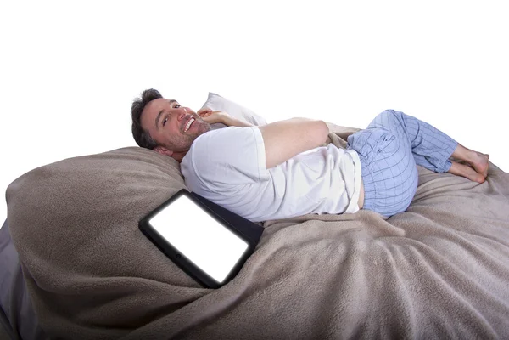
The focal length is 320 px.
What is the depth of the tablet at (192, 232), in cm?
79.3
